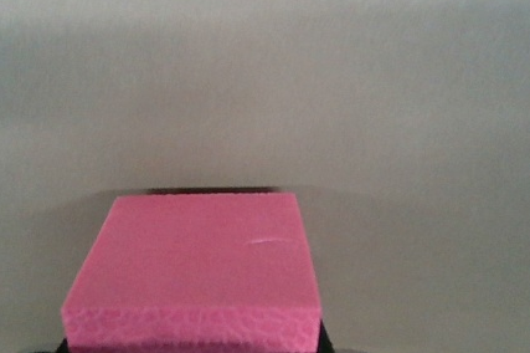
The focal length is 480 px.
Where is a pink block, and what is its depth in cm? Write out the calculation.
Pixel: (194, 312)
Edges: (63, 322), (319, 318)
Apparent size = √((319 − 63)² + (322 − 318)²) = 256 px
True size ≈ 5.9 cm
Distance = focal length × true size ÷ apparent size = 480 × 5.9 ÷ 256 = 11.1 cm
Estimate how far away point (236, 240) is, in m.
0.133
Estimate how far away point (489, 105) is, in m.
0.161
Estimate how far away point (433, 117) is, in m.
0.162
